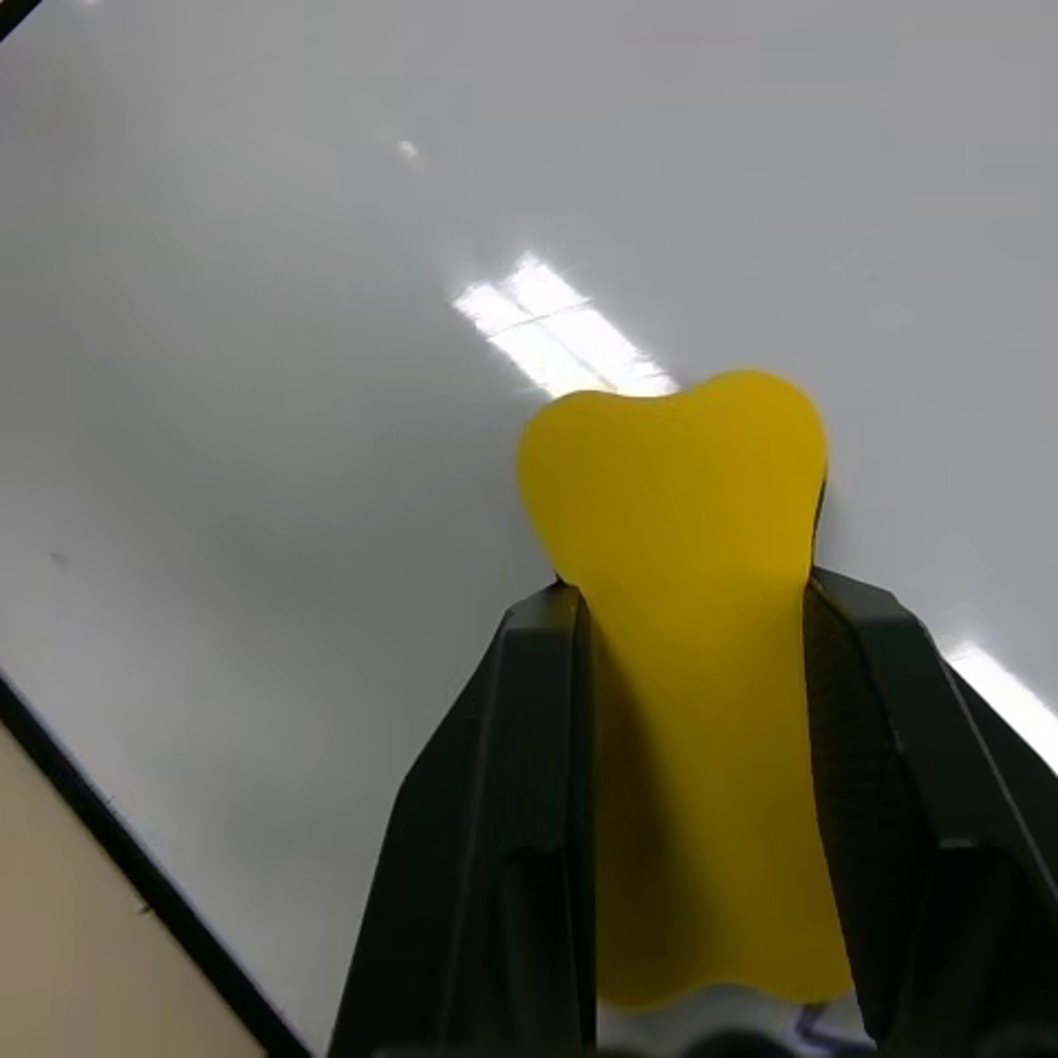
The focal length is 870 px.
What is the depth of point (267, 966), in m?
0.109
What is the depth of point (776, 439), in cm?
9.9
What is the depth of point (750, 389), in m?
0.099
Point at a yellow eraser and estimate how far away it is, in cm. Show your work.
Location: (675, 505)
Edge pixels: (664, 396), (737, 984)
Apparent size = √((737 − 664)² + (984 − 396)²) = 593 px
Real size ≈ 6.4 cm
Depth = focal length × real size ÷ apparent size = 870 × 6.4 ÷ 593 = 9.4 cm
